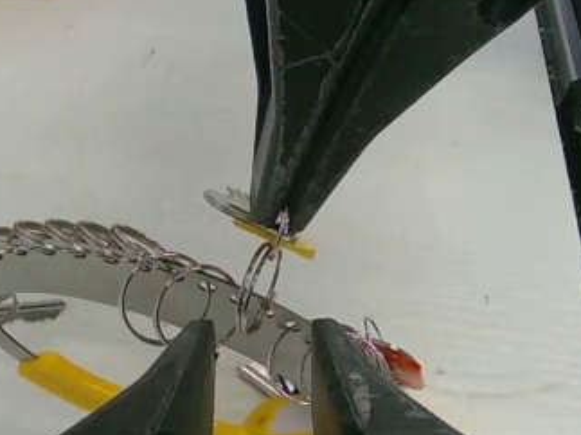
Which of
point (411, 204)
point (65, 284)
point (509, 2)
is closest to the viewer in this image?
point (509, 2)

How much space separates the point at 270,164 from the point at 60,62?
260 mm

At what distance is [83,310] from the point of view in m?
0.273

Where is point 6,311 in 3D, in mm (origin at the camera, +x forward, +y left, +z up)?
(263, 108, -36)

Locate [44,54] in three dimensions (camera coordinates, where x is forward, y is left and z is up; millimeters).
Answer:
(359, 127, 84)

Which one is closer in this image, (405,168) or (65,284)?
(65,284)

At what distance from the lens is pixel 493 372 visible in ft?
0.877

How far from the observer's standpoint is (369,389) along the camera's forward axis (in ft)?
0.333

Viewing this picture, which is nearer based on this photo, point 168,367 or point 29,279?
point 168,367

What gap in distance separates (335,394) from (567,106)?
30.4 cm

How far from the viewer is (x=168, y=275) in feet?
0.536

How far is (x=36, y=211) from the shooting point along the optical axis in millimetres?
301

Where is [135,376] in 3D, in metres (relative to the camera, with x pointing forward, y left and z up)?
(0.259, 0.058, -0.059)

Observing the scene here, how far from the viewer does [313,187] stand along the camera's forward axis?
138mm

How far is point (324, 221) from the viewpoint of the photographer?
1.003 ft

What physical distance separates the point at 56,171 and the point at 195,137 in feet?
0.213

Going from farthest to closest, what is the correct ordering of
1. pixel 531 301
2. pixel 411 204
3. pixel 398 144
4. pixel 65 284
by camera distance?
1. pixel 398 144
2. pixel 411 204
3. pixel 531 301
4. pixel 65 284

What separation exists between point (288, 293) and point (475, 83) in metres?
0.158

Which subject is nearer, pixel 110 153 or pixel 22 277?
pixel 22 277

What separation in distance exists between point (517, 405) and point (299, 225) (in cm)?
15.2

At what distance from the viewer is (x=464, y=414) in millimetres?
257

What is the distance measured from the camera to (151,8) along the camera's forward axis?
0.385m

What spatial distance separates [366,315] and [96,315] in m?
0.106
